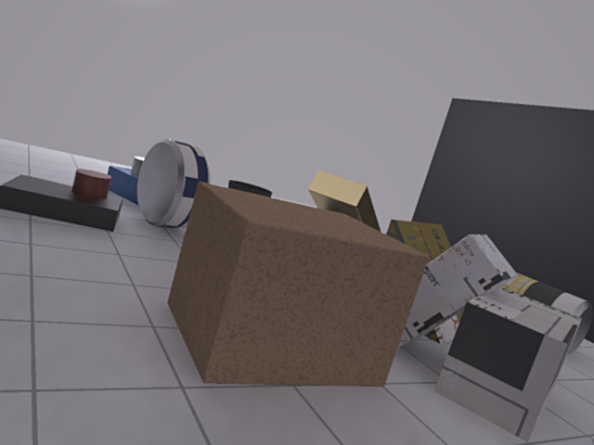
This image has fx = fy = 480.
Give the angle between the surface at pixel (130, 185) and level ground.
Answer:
roughly 90 degrees
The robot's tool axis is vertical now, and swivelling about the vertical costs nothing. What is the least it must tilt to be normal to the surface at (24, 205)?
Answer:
roughly 90 degrees
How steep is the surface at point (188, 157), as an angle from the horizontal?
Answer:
roughly 39 degrees
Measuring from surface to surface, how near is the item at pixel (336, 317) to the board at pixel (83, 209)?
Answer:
roughly 14.4 centimetres
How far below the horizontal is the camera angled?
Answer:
roughly 9 degrees
